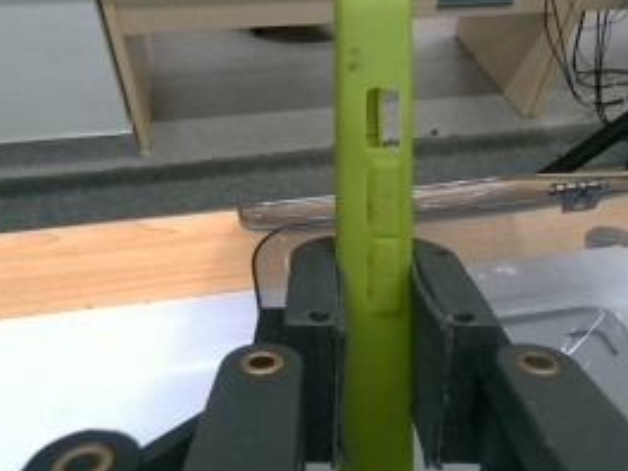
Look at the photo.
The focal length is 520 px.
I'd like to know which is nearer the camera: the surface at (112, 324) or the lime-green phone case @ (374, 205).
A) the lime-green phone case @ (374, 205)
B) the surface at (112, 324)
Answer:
A
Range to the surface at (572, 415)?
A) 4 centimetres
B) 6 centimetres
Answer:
B
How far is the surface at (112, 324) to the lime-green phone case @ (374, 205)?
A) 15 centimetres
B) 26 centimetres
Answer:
B
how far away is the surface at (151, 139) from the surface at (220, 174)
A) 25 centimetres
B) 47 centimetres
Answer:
A
